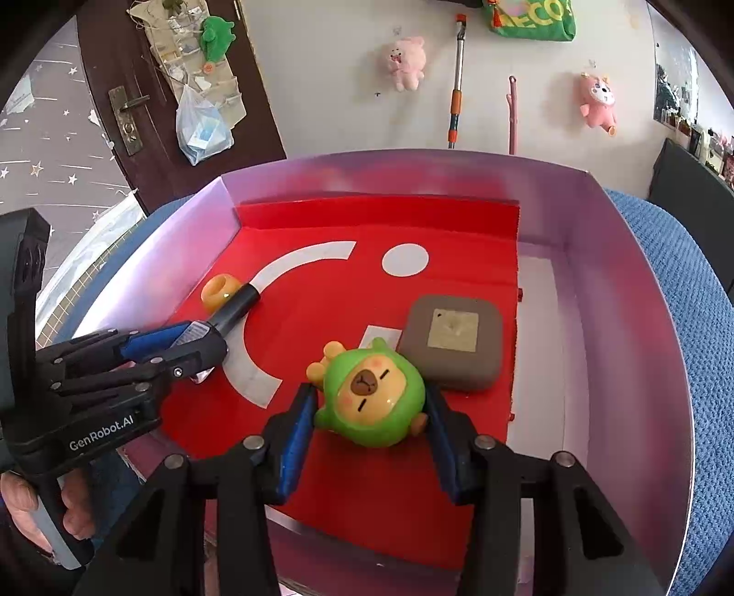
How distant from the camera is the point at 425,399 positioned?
107 millimetres

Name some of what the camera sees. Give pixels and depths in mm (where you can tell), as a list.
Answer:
- grey square case [452, 349]: 120 mm
- box [642, 367]

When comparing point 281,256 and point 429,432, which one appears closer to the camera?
point 429,432

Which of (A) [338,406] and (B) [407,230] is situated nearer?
(A) [338,406]

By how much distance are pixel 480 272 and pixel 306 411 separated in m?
0.133

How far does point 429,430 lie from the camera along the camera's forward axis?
0.098m

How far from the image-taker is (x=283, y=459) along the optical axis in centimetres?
7.1

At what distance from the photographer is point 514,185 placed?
0.154 metres

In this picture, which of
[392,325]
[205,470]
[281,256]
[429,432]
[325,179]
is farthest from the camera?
[281,256]

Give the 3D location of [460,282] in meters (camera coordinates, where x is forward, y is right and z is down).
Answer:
(0.166, 0.057, -0.022)

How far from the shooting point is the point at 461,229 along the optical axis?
19.0 centimetres

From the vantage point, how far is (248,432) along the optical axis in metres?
0.132

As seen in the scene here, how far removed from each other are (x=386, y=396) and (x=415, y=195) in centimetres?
15.0

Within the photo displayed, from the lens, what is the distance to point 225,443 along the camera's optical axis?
128 mm

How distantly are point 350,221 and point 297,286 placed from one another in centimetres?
7.1

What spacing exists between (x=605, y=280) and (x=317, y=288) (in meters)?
0.180

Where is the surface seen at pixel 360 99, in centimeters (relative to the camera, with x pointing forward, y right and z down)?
(92.4, -2.9, -92.4)

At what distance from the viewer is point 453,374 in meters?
0.115
